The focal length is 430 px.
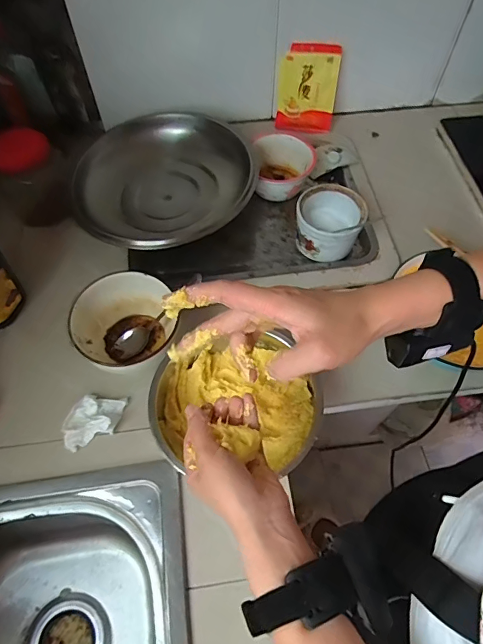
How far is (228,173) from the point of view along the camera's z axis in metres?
0.716

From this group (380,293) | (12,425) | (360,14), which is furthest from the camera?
(360,14)

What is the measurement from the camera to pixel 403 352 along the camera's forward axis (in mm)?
362

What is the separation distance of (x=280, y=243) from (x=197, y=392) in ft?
0.996

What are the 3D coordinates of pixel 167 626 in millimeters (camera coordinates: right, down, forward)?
(-77, 321, 456)

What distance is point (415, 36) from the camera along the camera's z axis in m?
0.813

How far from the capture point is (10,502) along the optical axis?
1.671 feet

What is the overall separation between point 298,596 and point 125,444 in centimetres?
31.2

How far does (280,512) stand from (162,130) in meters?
0.678

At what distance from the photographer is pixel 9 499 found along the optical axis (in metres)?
0.507

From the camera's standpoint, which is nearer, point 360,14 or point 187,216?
point 187,216

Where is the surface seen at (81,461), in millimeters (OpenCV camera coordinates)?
(-196, 170, 530)

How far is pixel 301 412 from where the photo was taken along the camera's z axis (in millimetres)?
499

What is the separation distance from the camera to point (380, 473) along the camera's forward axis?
4.063 feet

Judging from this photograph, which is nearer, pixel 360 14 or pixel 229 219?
pixel 229 219

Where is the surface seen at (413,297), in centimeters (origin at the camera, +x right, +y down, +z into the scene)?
(12.2, -1.8, 30.8)

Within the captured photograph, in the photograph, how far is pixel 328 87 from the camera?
824 millimetres

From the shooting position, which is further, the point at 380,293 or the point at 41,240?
the point at 41,240

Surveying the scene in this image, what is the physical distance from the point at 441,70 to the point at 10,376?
3.169ft

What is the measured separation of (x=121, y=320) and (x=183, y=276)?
0.124 meters

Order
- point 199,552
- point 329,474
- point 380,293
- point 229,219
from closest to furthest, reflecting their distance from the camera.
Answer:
point 380,293
point 199,552
point 229,219
point 329,474

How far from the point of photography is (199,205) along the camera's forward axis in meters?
0.718

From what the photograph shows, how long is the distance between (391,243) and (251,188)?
242 mm
